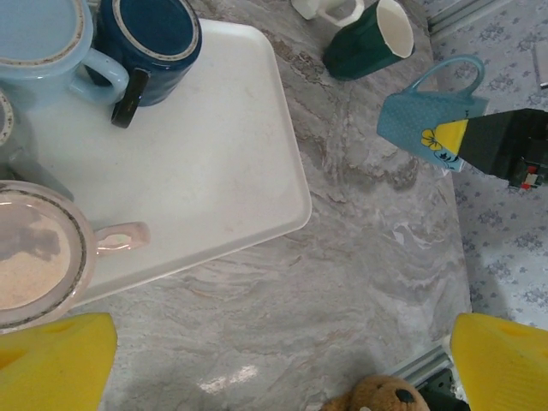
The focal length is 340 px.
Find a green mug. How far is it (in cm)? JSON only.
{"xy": [369, 43], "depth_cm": 44.6}
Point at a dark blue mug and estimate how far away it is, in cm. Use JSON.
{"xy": [150, 38], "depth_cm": 27.0}
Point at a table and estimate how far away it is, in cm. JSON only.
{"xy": [342, 257], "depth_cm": 49.6}
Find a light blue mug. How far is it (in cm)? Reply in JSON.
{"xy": [38, 43], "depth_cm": 22.4}
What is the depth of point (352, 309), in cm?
49.3
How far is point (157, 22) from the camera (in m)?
0.28
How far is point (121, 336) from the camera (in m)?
0.31
